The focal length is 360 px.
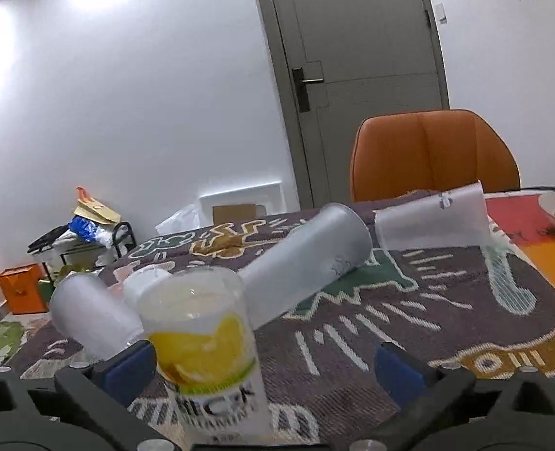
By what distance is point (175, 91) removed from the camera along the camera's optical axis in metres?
1.74

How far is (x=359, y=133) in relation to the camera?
884 millimetres

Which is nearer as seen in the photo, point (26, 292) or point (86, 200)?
point (86, 200)

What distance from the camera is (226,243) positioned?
0.60m

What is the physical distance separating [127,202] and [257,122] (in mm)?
868

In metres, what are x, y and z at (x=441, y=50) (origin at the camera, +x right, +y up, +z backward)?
(0.835, 0.906, -1.552)

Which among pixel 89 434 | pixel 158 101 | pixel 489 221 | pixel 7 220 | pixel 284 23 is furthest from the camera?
pixel 7 220

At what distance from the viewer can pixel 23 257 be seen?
2.12m

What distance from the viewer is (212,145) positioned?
5.987ft

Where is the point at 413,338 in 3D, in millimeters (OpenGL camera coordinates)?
(122, -98, -293)

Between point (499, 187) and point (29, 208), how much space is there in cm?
250.4

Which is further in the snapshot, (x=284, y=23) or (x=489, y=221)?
(x=284, y=23)

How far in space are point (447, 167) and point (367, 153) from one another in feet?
0.75

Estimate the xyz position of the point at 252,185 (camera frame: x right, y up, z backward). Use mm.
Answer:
(-129, 208, -1879)

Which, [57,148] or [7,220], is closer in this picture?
[57,148]

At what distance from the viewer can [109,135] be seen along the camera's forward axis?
1.83 m

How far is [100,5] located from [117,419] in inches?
86.91

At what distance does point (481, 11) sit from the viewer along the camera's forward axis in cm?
105.2

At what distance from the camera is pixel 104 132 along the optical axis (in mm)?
1821

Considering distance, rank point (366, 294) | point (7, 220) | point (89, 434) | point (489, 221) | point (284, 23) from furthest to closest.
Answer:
point (7, 220)
point (284, 23)
point (489, 221)
point (366, 294)
point (89, 434)

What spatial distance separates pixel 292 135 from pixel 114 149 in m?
0.99

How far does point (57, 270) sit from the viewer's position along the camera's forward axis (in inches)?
78.89

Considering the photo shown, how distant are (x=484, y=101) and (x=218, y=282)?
59.80 inches
